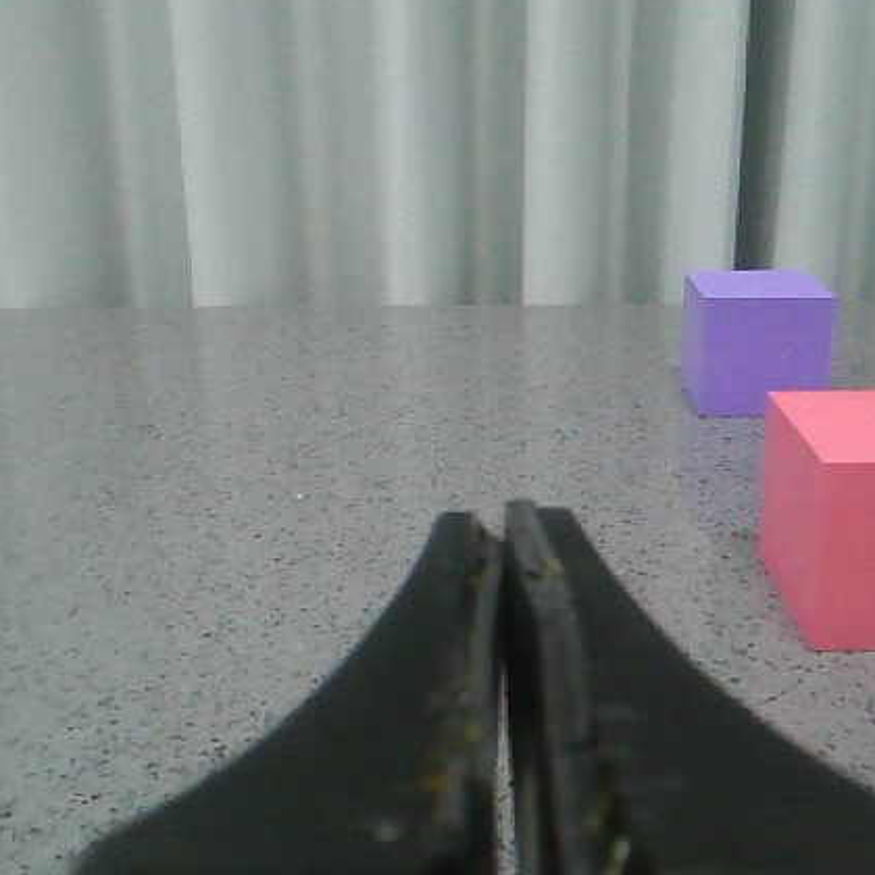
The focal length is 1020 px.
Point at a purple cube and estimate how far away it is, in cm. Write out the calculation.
Pixel: (759, 328)
Endpoints: (759, 271), (759, 415)
Size in the image = 415 − 271 = 144 px
True size ≈ 7.3 cm
Depth = focal length × true size / size in the image = 1020 × 7.3 / 144 = 51.7 cm
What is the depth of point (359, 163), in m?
0.717
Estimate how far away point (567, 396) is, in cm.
52.7
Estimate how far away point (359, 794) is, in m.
0.063
